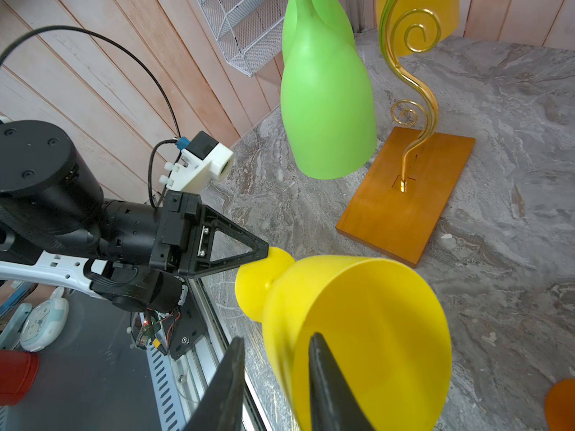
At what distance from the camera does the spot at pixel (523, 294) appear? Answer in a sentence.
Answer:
It's roughly 292 millimetres from the lens.
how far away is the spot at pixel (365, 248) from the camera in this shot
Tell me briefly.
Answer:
About 380 millimetres.
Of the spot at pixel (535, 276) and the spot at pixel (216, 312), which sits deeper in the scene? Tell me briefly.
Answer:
The spot at pixel (216, 312).
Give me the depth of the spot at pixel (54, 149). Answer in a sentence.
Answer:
It's roughly 160 millimetres from the lens.
